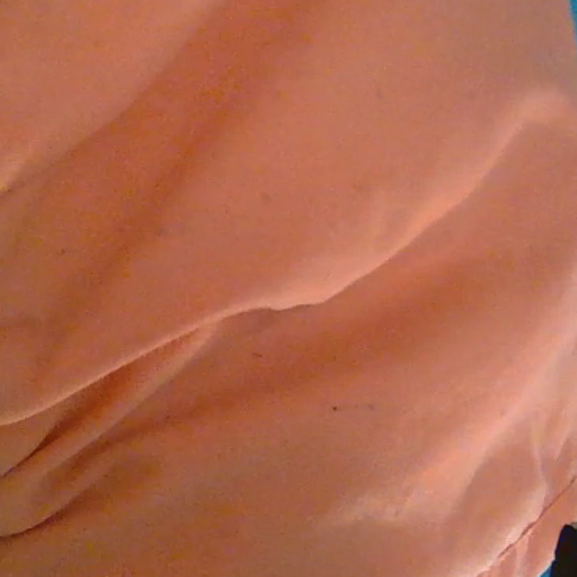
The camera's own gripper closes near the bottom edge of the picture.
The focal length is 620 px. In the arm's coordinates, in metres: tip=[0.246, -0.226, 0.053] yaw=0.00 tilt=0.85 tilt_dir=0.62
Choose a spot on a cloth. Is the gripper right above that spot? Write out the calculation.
Cloth: pixel (174, 295)
Going straight down, the gripper lands at: (193, 536)
Gap right in the picture ≈ -0.004 m
Gap up in the picture ≈ 0.040 m
Picture right, in the arm's axes = (cos(yaw), sin(yaw)) = (cos(0.00), sin(0.00)) = (1.000, 0.000)
Picture up, in the arm's axes = (-sin(yaw), cos(yaw)) = (0.000, 1.000)
Move = gap right * picture right + gap up * picture up = -0.004 * (1.000, 0.000) + 0.040 * (0.000, 1.000) = (-0.004, 0.040) m
Goal = tip + move = (0.246, -0.226) + (-0.004, 0.040) = (0.242, -0.186) m
Distance to move = sqrt((-0.004)^2 + 0.040^2) = 0.040 m
Lined up (within 0.02 m)? 0.040 >= 0.02, so no
